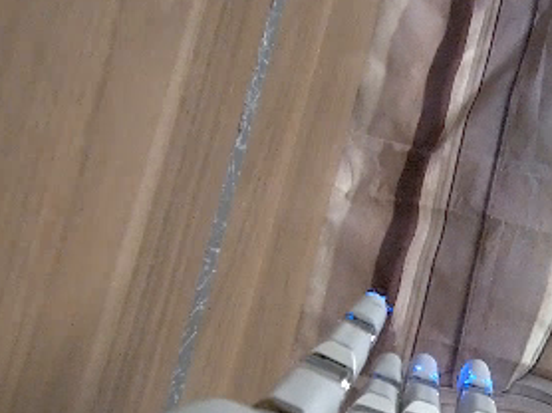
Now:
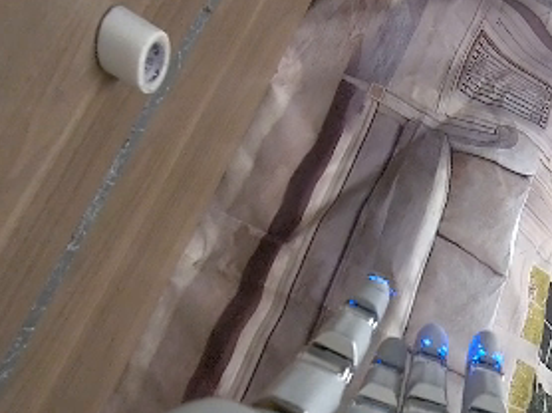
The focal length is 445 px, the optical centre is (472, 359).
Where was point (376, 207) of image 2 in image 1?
[527, 87]
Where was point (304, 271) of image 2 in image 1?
[459, 178]
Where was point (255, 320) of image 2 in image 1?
[416, 244]
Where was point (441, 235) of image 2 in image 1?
out of view
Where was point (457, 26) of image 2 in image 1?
out of view
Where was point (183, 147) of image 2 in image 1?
[324, 35]
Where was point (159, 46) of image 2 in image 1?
out of view
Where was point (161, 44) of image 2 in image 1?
out of view
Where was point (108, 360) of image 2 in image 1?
[286, 303]
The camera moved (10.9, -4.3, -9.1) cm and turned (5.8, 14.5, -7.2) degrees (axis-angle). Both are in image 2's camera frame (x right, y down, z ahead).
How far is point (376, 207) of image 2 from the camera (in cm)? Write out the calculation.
In image 1: (527, 87)
Lens distortion: small, but non-square pixels can throw off triangulation
Estimated depth ≈ 70.1 cm
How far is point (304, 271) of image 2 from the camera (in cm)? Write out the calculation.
In image 1: (459, 178)
Lens distortion: small, but non-square pixels can throw off triangulation
Estimated depth ≈ 64.6 cm
